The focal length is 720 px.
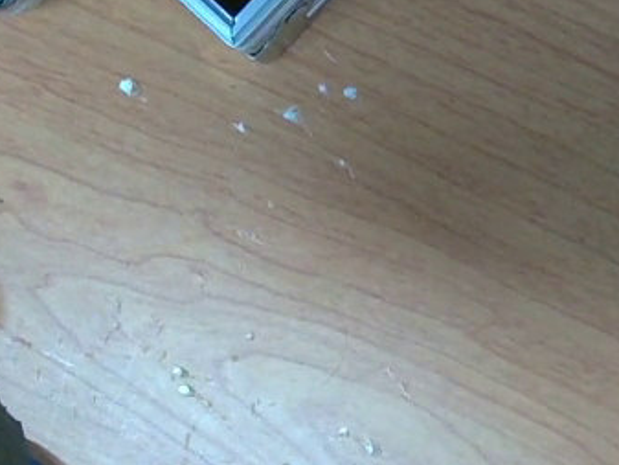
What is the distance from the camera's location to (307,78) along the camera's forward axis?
0.17 metres

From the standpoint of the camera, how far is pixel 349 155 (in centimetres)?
17.3

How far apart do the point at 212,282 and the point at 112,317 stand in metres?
0.03

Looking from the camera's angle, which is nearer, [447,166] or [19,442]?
[19,442]

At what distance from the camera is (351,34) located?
0.17 metres

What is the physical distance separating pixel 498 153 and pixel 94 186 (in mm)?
100

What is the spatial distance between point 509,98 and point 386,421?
0.08m

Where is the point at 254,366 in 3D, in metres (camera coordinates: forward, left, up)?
(0.181, 0.013, -0.032)

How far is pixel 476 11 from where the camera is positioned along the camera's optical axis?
0.17m

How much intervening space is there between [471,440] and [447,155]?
0.07 meters

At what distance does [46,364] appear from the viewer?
0.19 meters

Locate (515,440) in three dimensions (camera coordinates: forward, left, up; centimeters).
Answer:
(17.4, -4.9, -4.9)

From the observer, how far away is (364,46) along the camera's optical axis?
0.556 feet

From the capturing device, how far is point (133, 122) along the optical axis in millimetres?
180

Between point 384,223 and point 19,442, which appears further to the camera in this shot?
point 384,223

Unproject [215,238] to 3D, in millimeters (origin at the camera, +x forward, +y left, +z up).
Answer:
(180, 23, -1)

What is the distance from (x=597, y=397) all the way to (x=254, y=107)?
107 millimetres

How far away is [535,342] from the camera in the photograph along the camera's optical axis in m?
0.17

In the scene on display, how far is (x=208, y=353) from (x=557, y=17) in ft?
0.38

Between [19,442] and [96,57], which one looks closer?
[19,442]

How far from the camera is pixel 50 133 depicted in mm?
183
